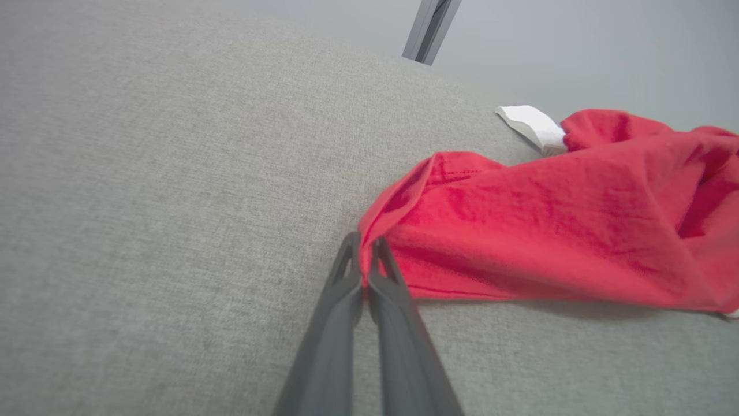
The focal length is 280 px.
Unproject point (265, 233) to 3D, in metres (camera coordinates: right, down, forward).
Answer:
(-0.045, 0.014, 0.125)

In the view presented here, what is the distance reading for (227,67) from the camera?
19.9 centimetres

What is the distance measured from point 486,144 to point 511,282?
0.128m

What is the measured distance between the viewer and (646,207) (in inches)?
4.82

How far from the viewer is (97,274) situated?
99 mm

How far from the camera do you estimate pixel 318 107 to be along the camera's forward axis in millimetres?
195

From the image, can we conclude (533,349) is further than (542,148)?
No

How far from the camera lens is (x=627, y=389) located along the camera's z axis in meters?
0.129

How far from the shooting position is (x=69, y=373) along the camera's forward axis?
8.1cm

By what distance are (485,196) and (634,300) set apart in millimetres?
81

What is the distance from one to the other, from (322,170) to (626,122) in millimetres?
197

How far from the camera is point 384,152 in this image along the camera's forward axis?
0.595 ft

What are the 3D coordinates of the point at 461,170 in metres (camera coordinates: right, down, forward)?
(0.049, -0.016, 0.153)

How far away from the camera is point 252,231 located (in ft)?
0.408

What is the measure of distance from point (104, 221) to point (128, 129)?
5.6cm

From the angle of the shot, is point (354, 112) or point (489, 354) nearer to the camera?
point (489, 354)

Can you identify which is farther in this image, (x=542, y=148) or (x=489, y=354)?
(x=542, y=148)
